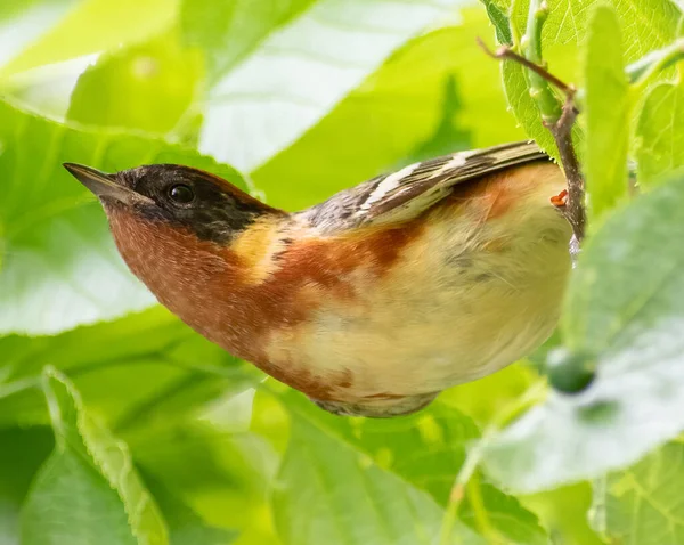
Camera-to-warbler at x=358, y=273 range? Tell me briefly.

That's 23.6 cm.

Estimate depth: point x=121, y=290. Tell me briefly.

Depth: 25.8 cm.

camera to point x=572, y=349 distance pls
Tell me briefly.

Approximately 15.0 cm.

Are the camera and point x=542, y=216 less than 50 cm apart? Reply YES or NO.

YES

